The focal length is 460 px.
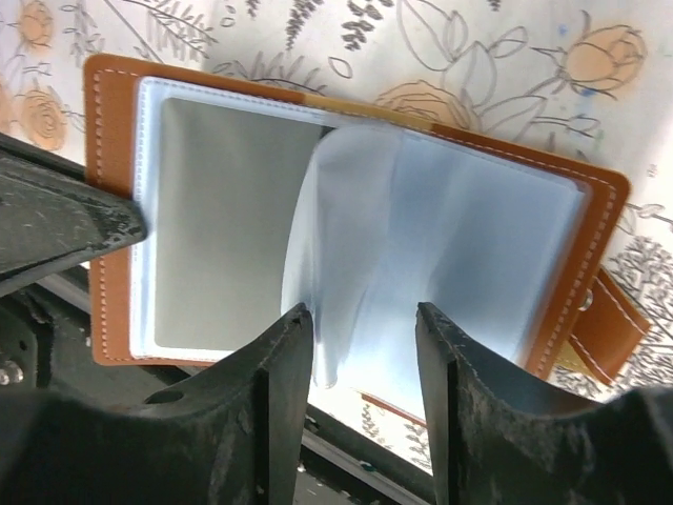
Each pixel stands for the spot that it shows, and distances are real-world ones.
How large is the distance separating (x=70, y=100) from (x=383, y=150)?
14.9cm

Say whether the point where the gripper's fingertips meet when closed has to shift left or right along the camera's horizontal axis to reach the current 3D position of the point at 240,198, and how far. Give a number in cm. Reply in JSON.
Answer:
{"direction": "left", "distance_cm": 3.9}

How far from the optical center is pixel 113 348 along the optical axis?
0.527ft

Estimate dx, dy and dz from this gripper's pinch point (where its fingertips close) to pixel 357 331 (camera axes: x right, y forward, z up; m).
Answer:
(-0.002, 0.015, -0.009)

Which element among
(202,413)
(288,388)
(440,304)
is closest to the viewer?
(202,413)

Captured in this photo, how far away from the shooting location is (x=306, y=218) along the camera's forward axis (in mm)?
144

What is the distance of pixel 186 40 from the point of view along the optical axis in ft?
0.56

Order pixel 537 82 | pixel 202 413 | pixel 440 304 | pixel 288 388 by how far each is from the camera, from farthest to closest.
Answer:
pixel 440 304 → pixel 537 82 → pixel 288 388 → pixel 202 413

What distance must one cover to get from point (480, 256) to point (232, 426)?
0.306 feet

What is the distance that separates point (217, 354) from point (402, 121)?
104mm

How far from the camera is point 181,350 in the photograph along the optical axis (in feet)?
0.54

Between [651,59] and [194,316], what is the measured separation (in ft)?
0.51

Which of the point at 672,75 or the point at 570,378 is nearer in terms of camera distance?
the point at 672,75

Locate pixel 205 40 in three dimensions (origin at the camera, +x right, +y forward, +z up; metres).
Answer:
(-0.047, 0.168, 0.077)

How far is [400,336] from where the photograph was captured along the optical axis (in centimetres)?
15.8

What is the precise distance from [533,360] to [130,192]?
0.13 metres

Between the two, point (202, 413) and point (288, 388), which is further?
point (288, 388)

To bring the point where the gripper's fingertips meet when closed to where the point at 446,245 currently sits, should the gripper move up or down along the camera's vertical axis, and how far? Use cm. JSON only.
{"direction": "up", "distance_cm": 2.2}

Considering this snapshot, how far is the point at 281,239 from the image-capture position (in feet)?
0.50

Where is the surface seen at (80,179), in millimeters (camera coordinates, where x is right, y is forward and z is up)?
(-74, 137, 21)

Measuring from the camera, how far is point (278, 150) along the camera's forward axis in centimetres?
13.9

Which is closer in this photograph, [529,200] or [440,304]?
[529,200]

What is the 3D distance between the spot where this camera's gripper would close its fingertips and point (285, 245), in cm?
3.4

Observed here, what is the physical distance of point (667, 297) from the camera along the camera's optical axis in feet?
0.41

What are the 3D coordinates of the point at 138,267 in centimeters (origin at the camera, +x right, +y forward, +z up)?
(-6.3, 14.9, -0.5)

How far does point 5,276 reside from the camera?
131 millimetres
